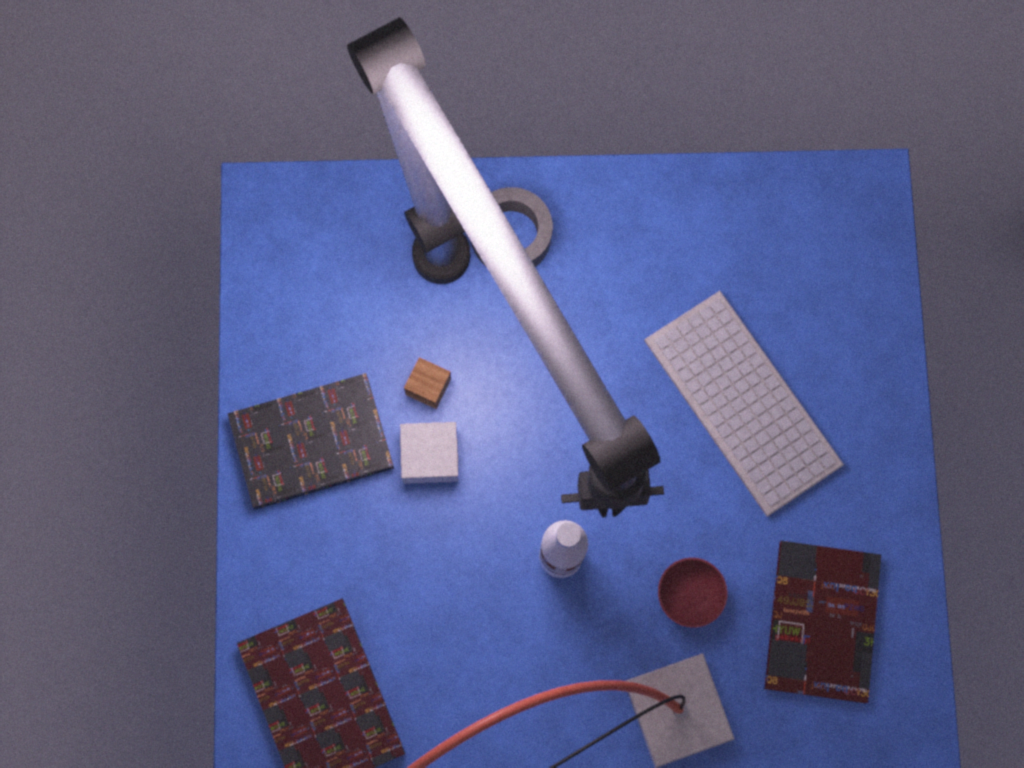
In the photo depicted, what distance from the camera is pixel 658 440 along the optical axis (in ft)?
7.534

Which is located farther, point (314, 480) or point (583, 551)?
point (314, 480)

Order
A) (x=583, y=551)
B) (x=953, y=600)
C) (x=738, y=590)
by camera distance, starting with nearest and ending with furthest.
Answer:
(x=583, y=551) → (x=738, y=590) → (x=953, y=600)

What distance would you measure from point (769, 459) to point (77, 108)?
5.357ft

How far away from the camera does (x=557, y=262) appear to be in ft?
7.715

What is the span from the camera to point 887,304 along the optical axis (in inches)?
92.28

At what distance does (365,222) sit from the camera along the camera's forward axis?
236.1cm

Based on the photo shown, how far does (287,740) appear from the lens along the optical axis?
7.159ft

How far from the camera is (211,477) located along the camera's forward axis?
9.927 feet

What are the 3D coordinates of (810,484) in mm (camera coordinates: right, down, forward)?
(414, 139, 2271)

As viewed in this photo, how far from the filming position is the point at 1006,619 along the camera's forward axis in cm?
298.6

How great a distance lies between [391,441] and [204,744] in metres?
0.925

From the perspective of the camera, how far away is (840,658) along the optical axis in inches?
87.38

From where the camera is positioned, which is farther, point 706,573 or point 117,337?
point 117,337

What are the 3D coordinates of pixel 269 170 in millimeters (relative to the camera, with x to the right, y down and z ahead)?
(-352, -310, 2377)

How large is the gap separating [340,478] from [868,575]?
0.736m

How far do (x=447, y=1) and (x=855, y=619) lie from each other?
5.218 ft
